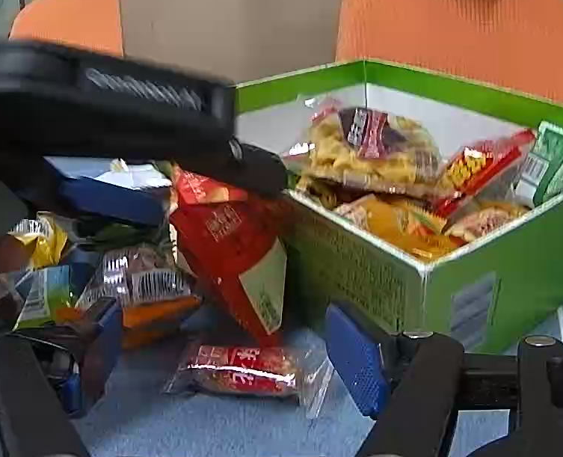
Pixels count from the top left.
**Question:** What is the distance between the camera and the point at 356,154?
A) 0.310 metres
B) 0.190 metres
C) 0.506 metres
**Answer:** A

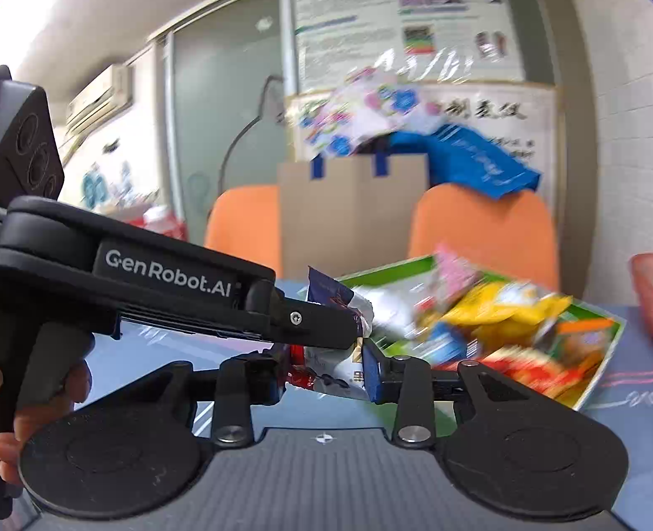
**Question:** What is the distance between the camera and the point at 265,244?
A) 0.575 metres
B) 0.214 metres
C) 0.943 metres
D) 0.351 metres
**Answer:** C

